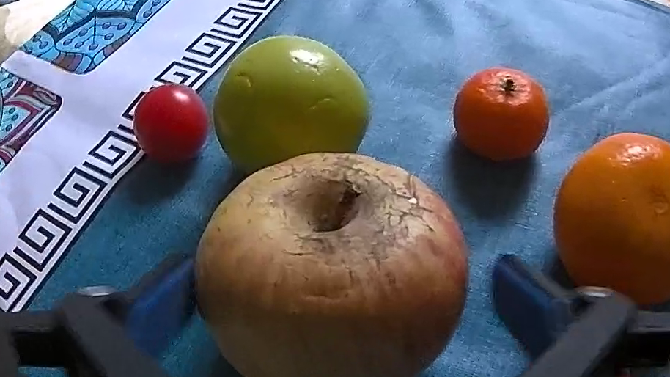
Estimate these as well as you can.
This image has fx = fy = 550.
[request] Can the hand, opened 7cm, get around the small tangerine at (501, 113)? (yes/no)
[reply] yes
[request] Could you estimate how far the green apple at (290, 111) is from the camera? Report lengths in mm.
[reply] Looking through the camera, the green apple at (290, 111) is about 183mm away.
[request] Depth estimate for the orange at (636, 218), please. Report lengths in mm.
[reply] The z-distance from the camera to the orange at (636, 218) is 145mm.
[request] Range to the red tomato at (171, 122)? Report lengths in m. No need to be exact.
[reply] The red tomato at (171, 122) has a depth from the camera of 0.21m.
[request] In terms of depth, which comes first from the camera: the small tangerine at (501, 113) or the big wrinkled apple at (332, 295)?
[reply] Looking at the small tangerine at (501, 113) and the big wrinkled apple at (332, 295), what sits nearer the lens is the big wrinkled apple.
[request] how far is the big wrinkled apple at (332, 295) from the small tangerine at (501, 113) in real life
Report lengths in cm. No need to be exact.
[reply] A string stretched from the small tangerine at (501, 113) to the big wrinkled apple at (332, 295) would measure 12cm.
